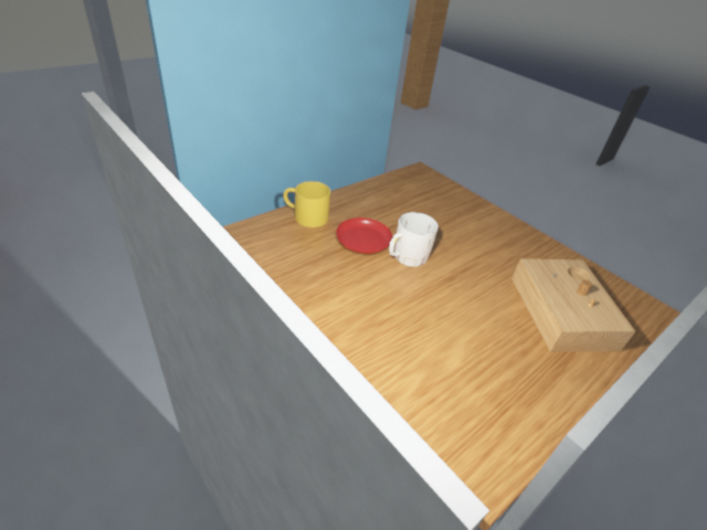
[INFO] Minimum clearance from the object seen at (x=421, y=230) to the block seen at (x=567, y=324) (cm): 19.8
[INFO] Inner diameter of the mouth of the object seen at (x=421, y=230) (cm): 8.5
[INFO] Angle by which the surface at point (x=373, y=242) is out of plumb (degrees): 90
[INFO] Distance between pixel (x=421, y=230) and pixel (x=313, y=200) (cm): 27.3
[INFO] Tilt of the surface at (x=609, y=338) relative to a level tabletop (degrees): 90
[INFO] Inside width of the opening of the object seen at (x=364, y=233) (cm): 13.7
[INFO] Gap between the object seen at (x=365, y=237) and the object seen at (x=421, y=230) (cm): 1.1
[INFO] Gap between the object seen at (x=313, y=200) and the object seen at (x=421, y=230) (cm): 19.4
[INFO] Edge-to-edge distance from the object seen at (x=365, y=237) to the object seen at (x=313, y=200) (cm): 4.7
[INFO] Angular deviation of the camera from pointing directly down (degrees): 50
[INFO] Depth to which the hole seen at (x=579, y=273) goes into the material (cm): 1.9
